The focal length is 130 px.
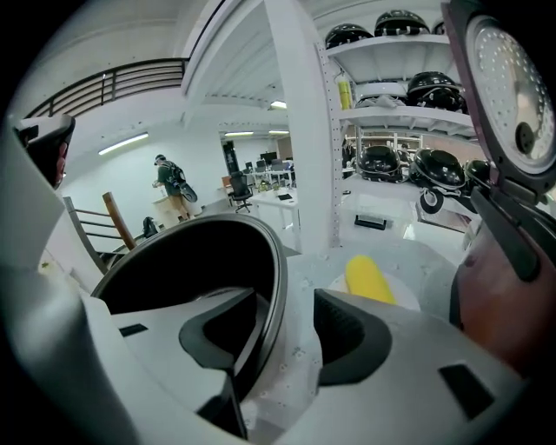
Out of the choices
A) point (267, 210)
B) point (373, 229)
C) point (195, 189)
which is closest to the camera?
point (373, 229)

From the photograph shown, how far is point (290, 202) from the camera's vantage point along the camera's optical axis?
4.750 feet

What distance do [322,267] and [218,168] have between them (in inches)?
177.53

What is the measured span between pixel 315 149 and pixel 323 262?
0.704m

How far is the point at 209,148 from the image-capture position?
333.8 centimetres

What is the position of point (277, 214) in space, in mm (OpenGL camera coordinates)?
(-84, 303, -2990)

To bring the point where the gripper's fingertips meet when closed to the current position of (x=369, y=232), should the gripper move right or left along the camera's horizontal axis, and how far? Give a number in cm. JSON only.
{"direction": "right", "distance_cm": 50.1}

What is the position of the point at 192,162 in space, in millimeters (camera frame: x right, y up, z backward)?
(-2558, 1886, -3133)

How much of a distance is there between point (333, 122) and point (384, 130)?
0.626m

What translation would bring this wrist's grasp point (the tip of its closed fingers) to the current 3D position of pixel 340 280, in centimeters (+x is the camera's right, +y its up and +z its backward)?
(10.8, -3.7, -9.7)

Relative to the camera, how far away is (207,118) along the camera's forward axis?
2939mm

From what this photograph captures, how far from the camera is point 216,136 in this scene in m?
3.359

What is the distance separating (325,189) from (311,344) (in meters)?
0.849

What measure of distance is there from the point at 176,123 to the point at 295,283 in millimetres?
4651

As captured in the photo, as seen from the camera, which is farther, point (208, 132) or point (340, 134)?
point (208, 132)

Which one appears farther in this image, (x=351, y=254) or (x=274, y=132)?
(x=274, y=132)

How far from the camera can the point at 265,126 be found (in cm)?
475.6

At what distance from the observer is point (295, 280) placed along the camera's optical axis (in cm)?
23.6

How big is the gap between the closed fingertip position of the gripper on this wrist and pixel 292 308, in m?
0.114

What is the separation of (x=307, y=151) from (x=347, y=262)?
72.5 centimetres

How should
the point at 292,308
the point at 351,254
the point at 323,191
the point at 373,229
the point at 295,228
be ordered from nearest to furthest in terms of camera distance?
1. the point at 292,308
2. the point at 351,254
3. the point at 373,229
4. the point at 323,191
5. the point at 295,228

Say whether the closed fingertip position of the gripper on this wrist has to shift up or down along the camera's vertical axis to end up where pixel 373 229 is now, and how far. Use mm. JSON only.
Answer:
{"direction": "up", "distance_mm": 40}

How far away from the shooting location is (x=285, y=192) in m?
1.735

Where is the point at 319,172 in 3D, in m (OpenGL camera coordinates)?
(0.236, 0.342, -0.764)

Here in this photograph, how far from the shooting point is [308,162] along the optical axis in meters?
0.766

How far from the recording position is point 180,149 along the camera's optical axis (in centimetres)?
278.0

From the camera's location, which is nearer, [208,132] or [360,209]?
[360,209]
